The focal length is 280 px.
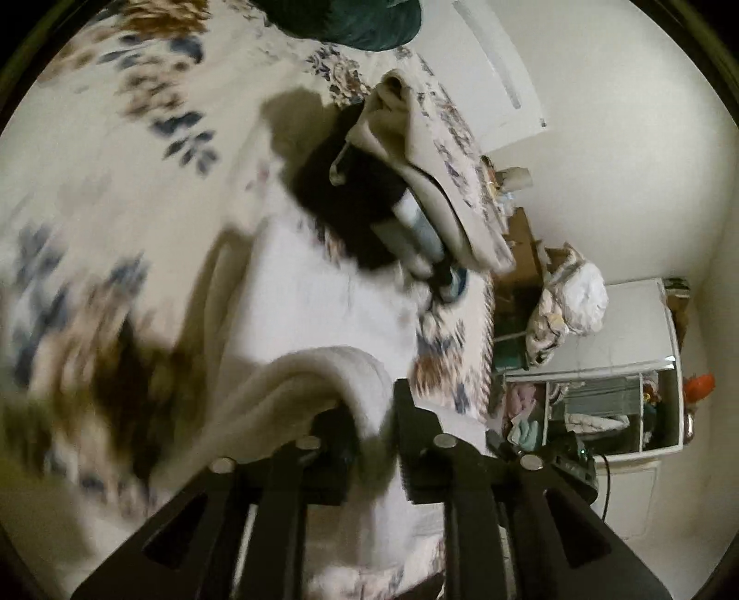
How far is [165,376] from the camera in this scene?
0.160 meters

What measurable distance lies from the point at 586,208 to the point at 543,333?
985mm

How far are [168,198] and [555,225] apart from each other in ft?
7.501

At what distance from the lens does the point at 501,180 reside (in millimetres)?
1499

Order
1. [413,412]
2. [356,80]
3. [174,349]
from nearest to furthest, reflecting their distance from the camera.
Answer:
[413,412] < [174,349] < [356,80]

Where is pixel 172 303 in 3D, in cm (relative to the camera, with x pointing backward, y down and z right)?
(-17.1, -0.8, -14.7)

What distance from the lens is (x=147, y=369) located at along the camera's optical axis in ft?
0.488

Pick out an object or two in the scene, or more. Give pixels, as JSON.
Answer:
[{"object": "white knit sweater", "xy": [314, 295]}, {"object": "floral bedspread", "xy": [115, 151]}, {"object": "white cabinet", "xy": [646, 369]}]

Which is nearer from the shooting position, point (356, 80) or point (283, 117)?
point (283, 117)

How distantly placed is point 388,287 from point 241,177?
22.8 centimetres

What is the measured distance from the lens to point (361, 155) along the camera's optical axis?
241 millimetres

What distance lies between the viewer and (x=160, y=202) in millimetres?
162

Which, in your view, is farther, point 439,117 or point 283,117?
point 439,117

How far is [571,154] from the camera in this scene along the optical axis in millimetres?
1183

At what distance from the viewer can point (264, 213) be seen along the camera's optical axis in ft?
0.803

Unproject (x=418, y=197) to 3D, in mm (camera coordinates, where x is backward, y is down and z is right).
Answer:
(-283, -125, 48)

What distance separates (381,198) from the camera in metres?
0.266

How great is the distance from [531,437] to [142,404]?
2768 mm
